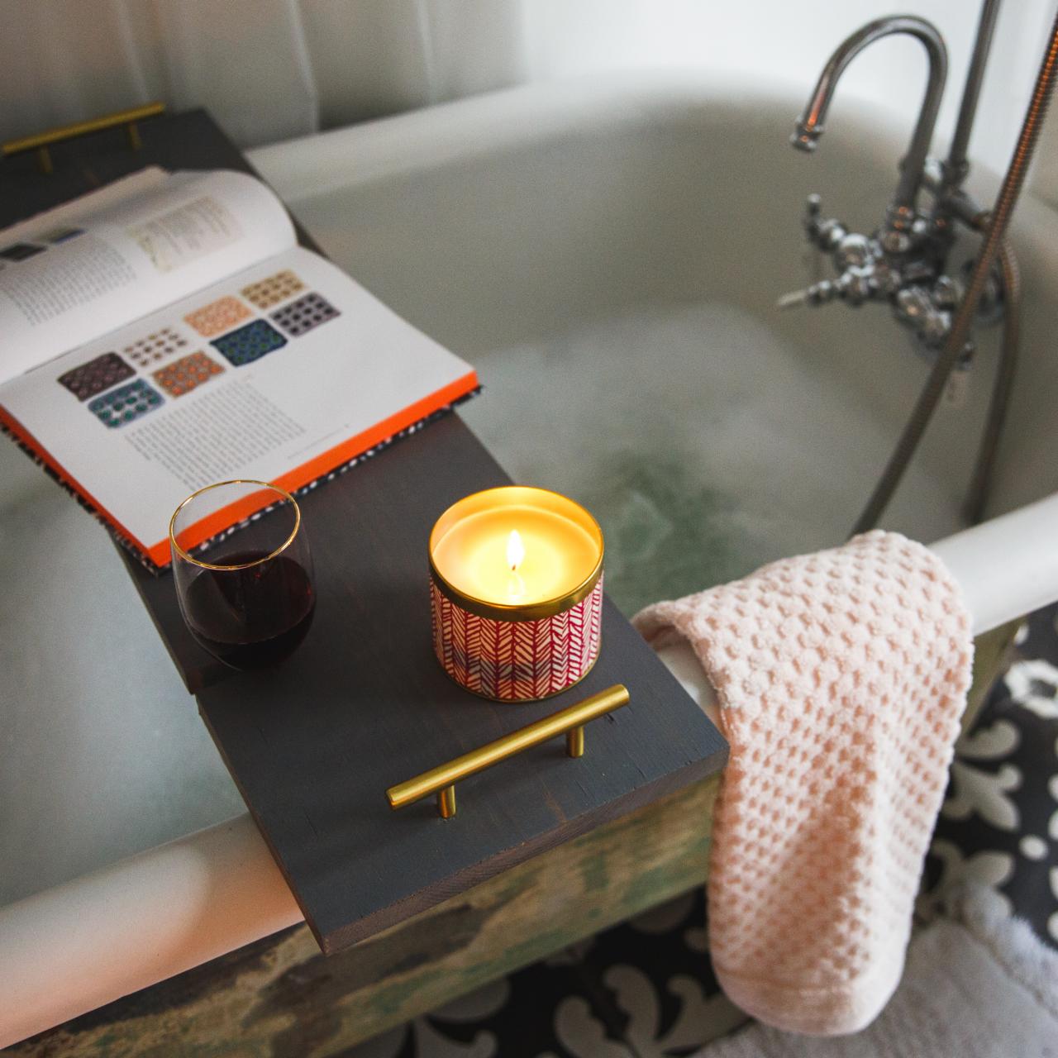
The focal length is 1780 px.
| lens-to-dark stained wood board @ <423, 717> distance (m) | 1.064 |
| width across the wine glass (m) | 0.082 |
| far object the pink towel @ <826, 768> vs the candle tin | pink towel |
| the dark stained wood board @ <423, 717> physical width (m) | 0.248 |
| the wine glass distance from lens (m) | 1.035 |
